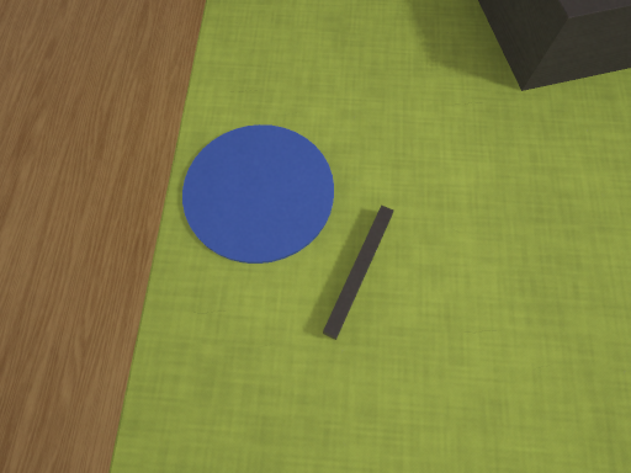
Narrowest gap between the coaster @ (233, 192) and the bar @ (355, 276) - 3 centimeters
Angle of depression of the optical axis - 70°
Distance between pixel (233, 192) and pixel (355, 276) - 10 centimeters
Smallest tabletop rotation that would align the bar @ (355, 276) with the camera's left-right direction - 65°
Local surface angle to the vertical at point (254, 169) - 90°
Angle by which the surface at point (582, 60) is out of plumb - 0°
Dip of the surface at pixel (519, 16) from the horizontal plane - 90°
